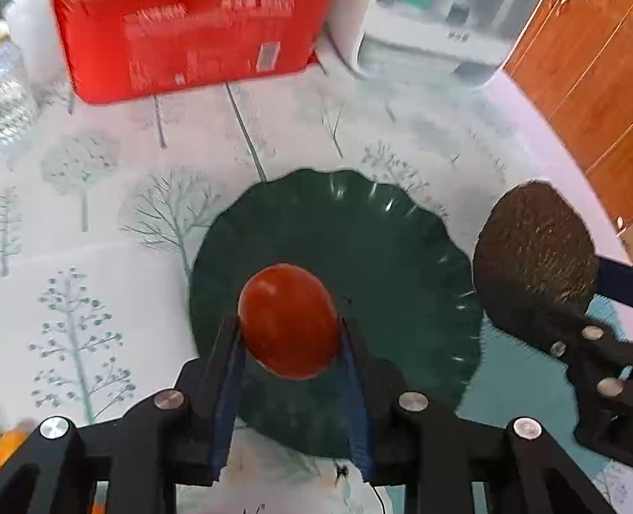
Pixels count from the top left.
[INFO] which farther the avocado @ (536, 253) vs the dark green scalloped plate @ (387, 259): The dark green scalloped plate
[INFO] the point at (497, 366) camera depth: 32.3 centimetres
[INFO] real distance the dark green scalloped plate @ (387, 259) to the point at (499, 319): 20.0 centimetres
